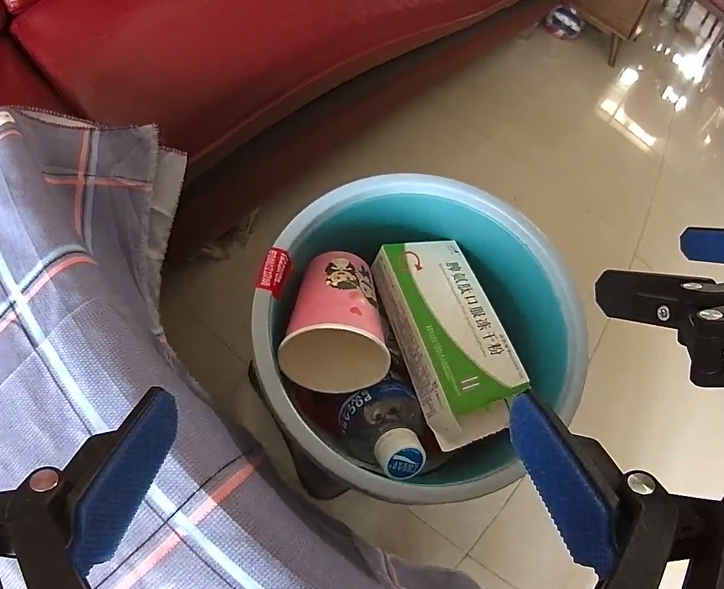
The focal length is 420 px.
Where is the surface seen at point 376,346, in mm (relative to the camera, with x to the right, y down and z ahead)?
(9, 34, 274)

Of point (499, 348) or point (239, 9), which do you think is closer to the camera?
point (499, 348)

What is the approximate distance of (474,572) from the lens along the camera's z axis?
0.563 meters

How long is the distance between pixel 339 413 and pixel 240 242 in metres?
0.525

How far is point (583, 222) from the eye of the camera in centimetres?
91.7

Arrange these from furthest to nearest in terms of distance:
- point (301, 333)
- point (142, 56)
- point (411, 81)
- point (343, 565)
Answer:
point (411, 81)
point (142, 56)
point (301, 333)
point (343, 565)

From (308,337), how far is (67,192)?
0.887 feet

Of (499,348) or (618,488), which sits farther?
(499,348)

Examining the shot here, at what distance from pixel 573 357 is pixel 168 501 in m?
0.266

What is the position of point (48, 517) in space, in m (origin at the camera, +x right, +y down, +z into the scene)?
(-0.054, 0.040, 0.052)

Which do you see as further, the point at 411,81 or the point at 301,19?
the point at 411,81

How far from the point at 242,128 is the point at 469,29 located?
617mm

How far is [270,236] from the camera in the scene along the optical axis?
0.766 metres

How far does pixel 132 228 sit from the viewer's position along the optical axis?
14.45 inches

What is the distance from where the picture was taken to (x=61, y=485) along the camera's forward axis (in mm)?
60

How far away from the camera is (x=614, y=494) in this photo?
0.215ft

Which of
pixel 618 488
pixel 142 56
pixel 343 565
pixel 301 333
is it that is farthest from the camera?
pixel 142 56

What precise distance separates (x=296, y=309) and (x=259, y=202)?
420 mm

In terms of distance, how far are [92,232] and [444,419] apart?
34.2 cm

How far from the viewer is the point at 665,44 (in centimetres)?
175.4

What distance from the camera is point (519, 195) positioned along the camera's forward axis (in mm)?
917

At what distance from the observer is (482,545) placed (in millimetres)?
584

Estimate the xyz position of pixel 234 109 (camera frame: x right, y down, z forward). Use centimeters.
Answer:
(-14.2, -20.7, 43.0)
